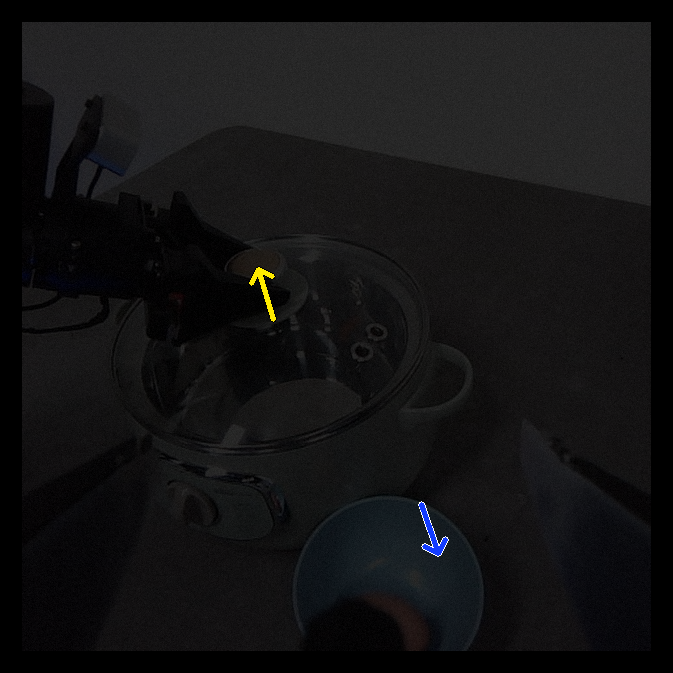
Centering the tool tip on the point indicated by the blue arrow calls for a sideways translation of 6.5 centimetres right.
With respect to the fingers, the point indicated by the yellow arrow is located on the left.
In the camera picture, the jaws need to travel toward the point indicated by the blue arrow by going down.
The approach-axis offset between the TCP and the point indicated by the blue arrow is 21.1 centimetres.
